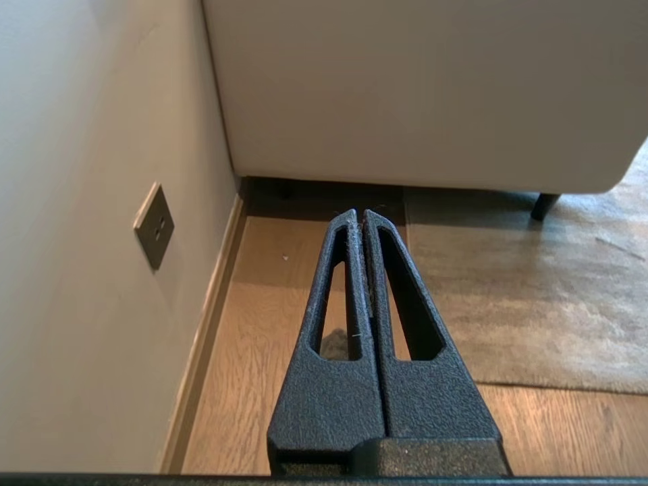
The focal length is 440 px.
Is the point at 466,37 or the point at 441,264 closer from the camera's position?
the point at 466,37

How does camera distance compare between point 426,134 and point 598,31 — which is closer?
point 598,31

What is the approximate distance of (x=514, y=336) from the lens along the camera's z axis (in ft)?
2.921

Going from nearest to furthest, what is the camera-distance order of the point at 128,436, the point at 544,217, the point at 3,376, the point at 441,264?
the point at 3,376, the point at 128,436, the point at 441,264, the point at 544,217

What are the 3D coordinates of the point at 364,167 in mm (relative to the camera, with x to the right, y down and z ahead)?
(86, -162, 952)

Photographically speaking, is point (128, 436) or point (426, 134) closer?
point (128, 436)

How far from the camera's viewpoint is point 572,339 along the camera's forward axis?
2.917ft

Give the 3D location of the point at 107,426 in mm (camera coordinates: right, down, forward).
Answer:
(-246, 209, 495)

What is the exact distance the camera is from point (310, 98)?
0.838 metres

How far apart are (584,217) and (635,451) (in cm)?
58.0

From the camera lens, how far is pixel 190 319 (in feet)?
2.500

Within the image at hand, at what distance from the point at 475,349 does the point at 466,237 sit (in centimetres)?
30.2

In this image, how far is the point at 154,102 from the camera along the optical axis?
57.0 cm

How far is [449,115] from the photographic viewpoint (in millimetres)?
849

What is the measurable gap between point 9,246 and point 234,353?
0.573m

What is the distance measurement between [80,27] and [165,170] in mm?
234

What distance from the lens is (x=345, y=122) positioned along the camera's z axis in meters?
0.874

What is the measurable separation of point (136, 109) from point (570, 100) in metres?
0.739

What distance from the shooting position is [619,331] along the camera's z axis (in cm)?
90.4

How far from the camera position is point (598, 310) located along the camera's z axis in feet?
3.070

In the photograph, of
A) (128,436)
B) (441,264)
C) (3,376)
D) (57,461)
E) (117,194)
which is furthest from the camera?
(441,264)

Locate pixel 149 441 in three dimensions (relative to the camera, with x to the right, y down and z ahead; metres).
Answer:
(-0.249, 0.283, 0.619)

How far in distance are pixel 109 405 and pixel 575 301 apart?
91.0cm
